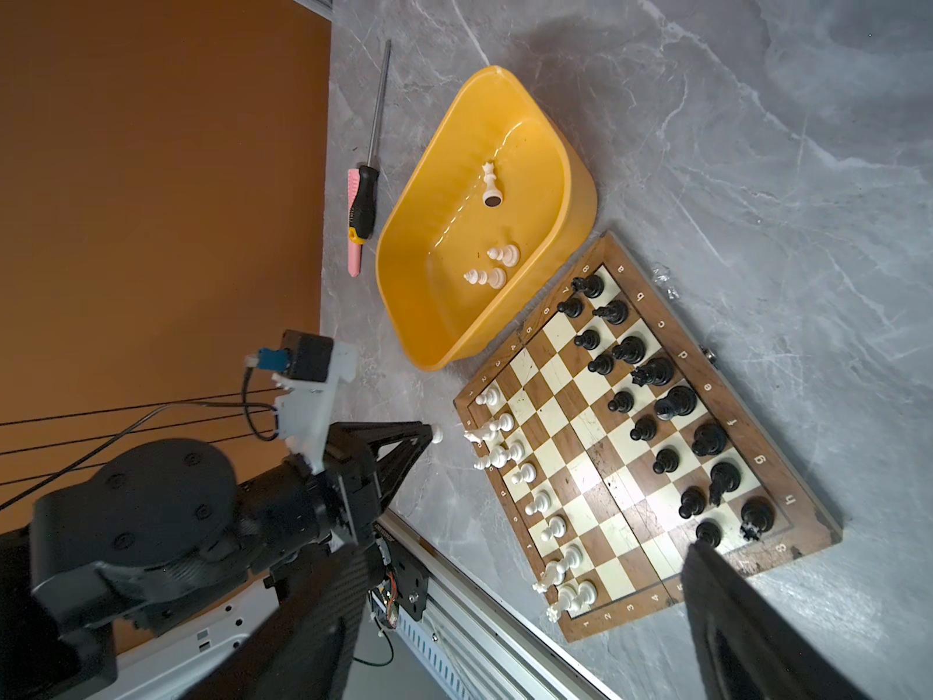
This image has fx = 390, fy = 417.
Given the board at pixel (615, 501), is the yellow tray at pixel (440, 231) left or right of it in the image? left
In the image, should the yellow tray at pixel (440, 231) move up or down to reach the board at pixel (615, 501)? down
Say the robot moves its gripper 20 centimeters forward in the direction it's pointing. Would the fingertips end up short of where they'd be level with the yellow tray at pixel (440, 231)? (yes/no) Yes
